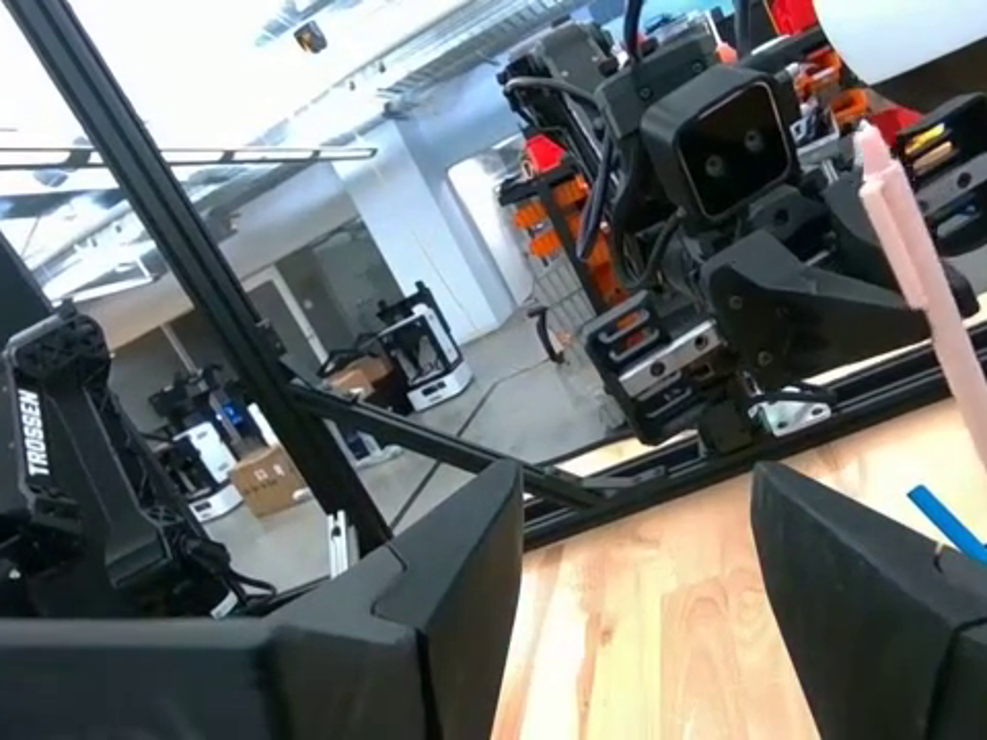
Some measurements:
Counting only the direction the gripper points, the blue pen at column 940, row 514 is ahead of the jaw tips by 100 millimetres.
The up/down offset of the blue pen at column 940, row 514 from the tool axis, in the gripper's own frame, is 70 millimetres down.
With respect to the fingers, the blue pen at column 940, row 514 is located on the right.
